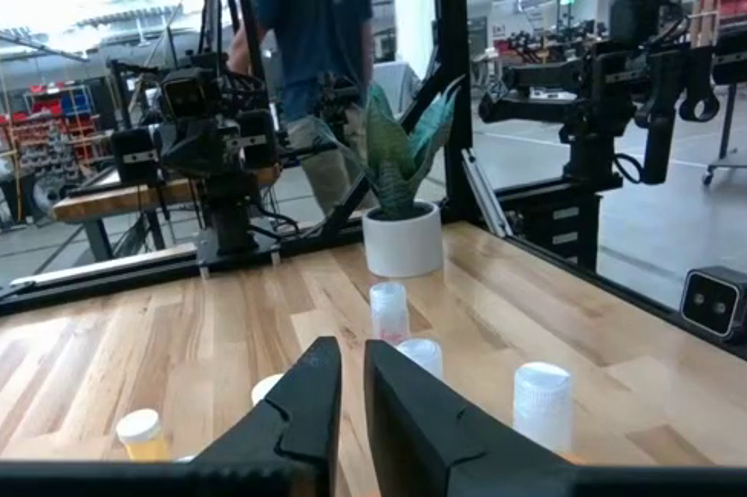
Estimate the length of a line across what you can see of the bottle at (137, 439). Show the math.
Real span ≈ 2.3 cm
Edges: (125, 444), (161, 432)
Span in pixels = √((161 − 125)² + (444 − 432)²) = 38 px
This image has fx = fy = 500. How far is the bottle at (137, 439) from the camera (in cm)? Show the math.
Distance = focal length × real span / span in pixels = 500 × 2.3 / 38 = 30.3 cm
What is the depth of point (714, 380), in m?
0.353
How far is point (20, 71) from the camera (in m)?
4.266
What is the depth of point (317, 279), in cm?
67.6
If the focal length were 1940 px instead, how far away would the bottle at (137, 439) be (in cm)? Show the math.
Distance = focal length × real span / span in pixels = 1940 × 2.3 / 38 = 117.4 cm
